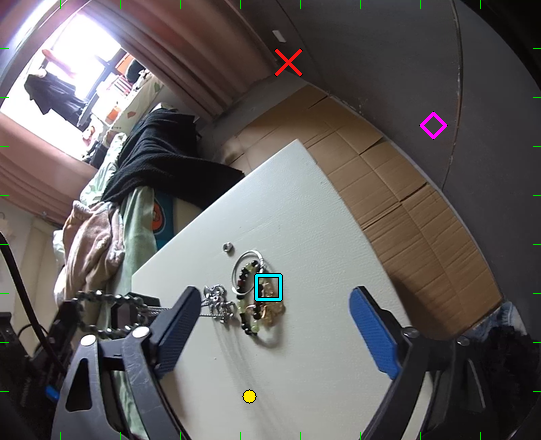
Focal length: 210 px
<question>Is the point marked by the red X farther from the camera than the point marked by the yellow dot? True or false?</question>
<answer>True</answer>
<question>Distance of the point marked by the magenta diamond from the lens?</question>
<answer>0.35 metres</answer>
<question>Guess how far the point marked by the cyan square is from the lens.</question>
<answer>0.20 metres</answer>
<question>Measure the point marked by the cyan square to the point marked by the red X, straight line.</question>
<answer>1.39 metres</answer>
